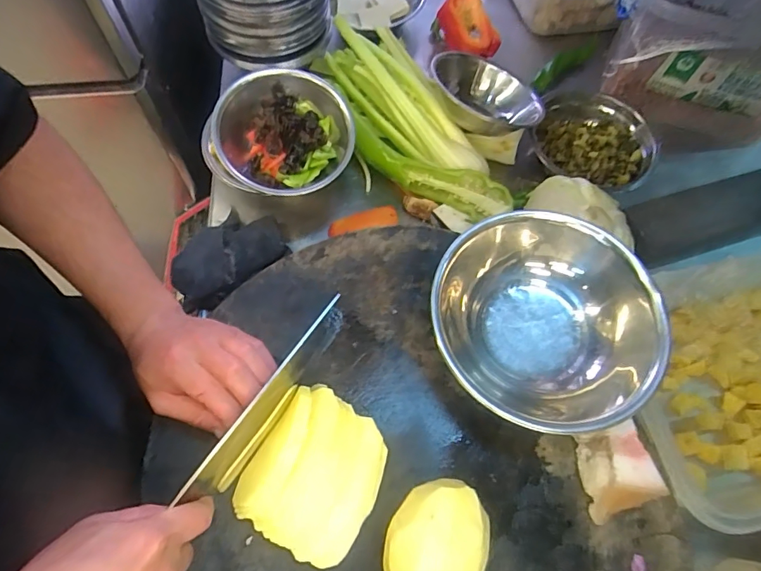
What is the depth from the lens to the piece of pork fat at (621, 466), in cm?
36.4
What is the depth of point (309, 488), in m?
0.35
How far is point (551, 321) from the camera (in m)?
0.37
